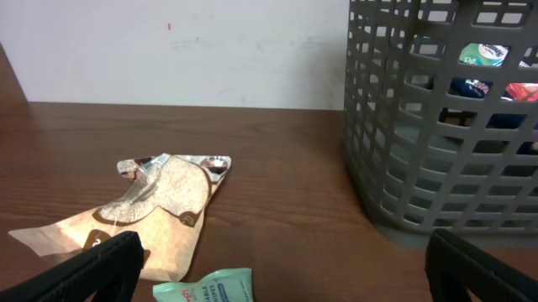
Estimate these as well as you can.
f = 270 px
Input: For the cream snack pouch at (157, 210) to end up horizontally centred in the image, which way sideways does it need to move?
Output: right
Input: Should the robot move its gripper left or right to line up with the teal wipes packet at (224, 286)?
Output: left
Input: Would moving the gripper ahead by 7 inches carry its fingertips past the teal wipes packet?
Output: yes
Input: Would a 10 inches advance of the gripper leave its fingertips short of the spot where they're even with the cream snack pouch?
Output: no
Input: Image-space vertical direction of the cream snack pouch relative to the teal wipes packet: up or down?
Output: up
